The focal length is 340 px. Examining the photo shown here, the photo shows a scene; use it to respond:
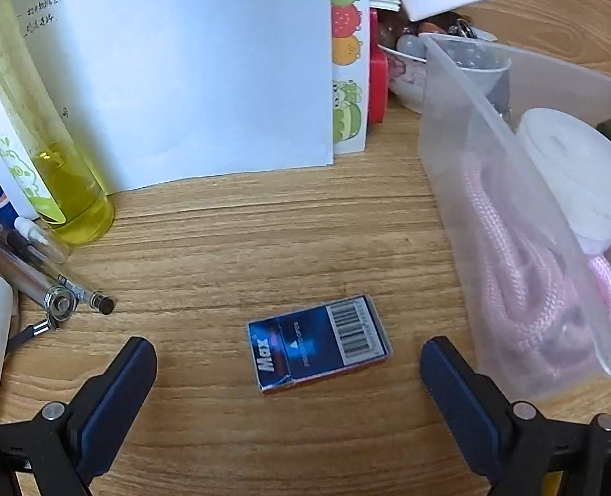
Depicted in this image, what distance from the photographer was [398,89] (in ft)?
0.633

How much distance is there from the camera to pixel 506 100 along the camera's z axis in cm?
16.5

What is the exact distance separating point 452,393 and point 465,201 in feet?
0.242

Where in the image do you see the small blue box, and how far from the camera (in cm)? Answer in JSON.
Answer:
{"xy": [320, 343], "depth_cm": 11.5}

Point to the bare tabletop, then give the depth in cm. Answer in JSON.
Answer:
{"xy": [290, 244], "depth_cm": 15.1}

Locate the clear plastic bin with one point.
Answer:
(497,200)

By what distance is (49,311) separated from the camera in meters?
0.122

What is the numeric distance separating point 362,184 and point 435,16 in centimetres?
12.3

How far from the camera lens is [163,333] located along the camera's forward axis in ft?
0.414

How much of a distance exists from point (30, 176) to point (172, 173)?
0.083 meters

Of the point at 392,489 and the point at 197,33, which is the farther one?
the point at 197,33

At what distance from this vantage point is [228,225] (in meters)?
0.160

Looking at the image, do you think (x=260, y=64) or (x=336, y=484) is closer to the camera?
(x=336, y=484)

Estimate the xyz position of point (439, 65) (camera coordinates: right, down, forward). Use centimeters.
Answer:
(5.7, -7.6, 11.7)

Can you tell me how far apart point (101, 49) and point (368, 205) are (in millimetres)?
154

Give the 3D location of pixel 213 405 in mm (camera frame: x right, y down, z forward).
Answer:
(-33, 57, 108)

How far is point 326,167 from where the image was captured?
183mm

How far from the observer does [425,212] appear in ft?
0.525

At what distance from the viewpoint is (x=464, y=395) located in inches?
3.08
